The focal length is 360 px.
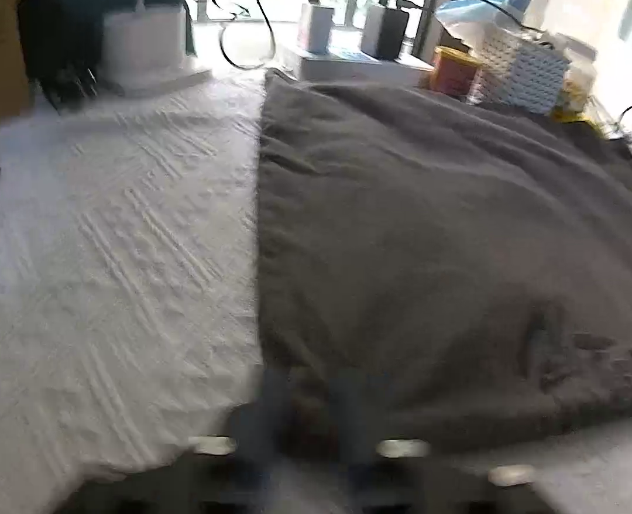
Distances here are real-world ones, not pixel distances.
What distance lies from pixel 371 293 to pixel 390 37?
347 mm

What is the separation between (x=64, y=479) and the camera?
0.082 meters

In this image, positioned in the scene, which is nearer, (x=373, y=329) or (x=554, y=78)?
(x=373, y=329)

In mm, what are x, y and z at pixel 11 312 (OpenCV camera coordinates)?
(-137, 21, 118)

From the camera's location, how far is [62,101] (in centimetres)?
24.7

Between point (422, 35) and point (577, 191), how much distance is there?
1.170 ft

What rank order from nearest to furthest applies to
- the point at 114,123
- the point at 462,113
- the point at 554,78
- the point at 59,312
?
the point at 59,312
the point at 114,123
the point at 462,113
the point at 554,78

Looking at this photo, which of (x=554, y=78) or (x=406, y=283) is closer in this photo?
(x=406, y=283)

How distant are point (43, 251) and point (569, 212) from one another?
14.55 inches

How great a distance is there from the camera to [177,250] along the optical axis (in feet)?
0.527

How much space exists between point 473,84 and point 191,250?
0.381 metres

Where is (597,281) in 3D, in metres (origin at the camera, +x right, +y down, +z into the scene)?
(0.200, 0.013, 0.198)

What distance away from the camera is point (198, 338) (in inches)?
5.20

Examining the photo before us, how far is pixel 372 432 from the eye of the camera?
8.1cm

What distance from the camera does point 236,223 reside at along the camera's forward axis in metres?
0.179

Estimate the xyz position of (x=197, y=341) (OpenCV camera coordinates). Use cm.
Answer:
(-4.6, 3.2, 13.1)

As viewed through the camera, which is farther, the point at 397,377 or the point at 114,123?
the point at 114,123

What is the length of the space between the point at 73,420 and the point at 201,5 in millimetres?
1936

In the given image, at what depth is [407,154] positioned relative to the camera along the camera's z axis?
0.781 ft

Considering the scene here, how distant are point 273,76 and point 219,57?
114 millimetres

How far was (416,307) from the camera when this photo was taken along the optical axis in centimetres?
15.0

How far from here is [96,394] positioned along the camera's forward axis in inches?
4.21

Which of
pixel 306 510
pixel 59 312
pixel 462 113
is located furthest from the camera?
pixel 462 113
